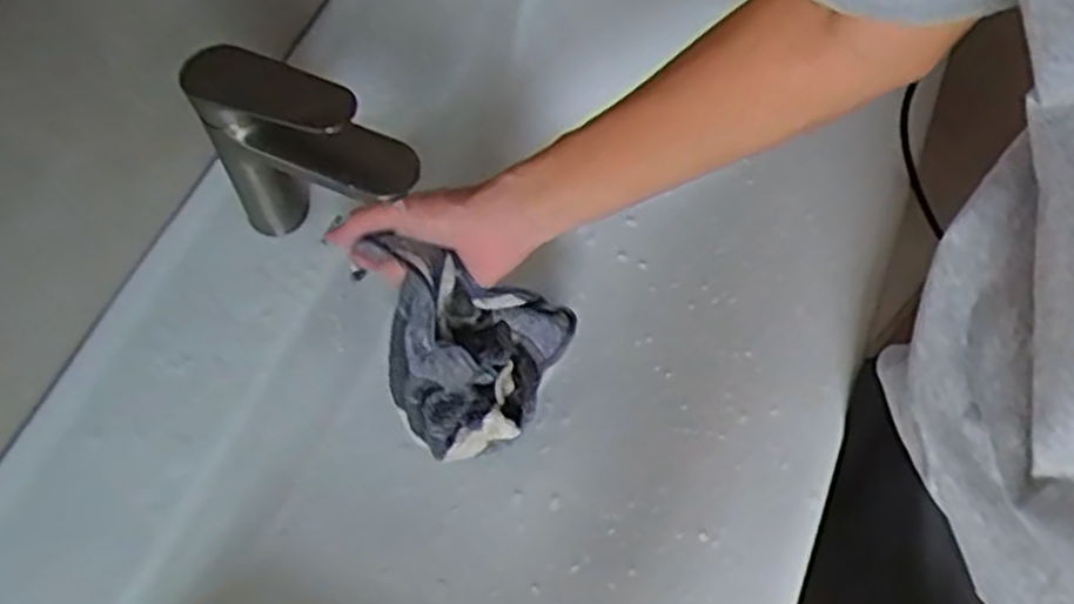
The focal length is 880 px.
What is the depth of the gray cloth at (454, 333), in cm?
64.7
